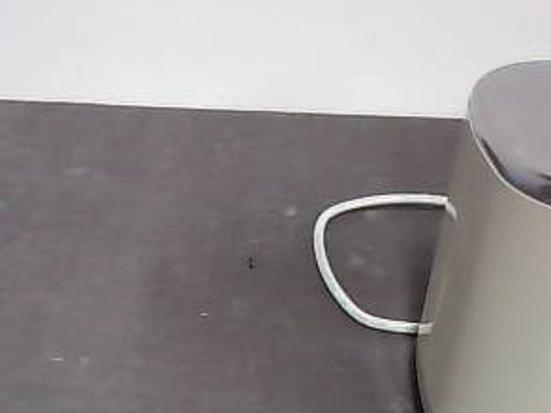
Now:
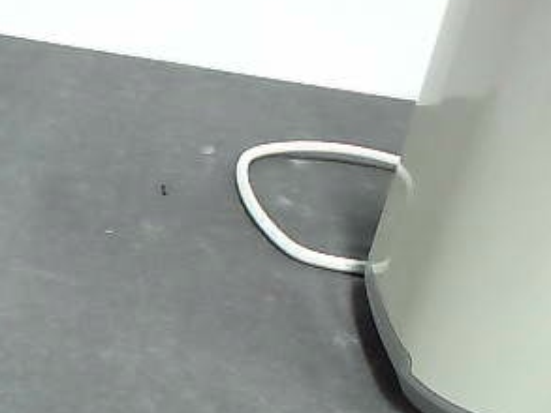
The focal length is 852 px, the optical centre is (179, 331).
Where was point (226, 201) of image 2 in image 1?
[304, 268]
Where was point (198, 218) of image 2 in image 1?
[280, 291]
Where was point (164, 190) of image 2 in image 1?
[251, 263]
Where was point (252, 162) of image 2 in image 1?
[329, 222]
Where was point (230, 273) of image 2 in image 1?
[305, 346]
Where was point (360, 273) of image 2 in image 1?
[415, 335]
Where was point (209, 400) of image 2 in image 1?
out of view
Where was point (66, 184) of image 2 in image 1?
[169, 268]
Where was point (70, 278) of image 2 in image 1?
[174, 366]
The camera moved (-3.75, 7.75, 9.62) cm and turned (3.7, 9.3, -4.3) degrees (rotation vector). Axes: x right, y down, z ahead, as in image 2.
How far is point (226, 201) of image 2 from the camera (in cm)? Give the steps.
In image 1: (304, 268)
Lens distortion: small
Without the rotation = (304, 268) rotated by (-3.7, -9.3, 4.3) degrees = (167, 328)
Disparity in y = 328 - 201 = 127 px
Pixels from centre = 328 - 331 = -3 px
Depth = (focal length × move down - pixels from centre × move ahead) / disparity = (852 × 7.75 - (-3) × 9.62) / 127 = (6603 - (-28.86)) / 127 = 6631.86 / 127 = 52.2 cm
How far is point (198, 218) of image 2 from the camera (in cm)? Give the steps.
In image 1: (280, 291)
Lens distortion: small
Without the rotation = (280, 291) rotated by (-3.7, -9.3, 4.3) degrees = (142, 349)
Disparity in y = 349 - 218 = 131 px
Pixels from centre = 349 - 331 = 18 px
Depth = (focal length × move down - pixels from centre × move ahead) / disparity = (852 × 7.75 - 18 × 9.62) / 131 = (6603 - 173.16) / 131 = 6429.84 / 131 = 49.1 cm
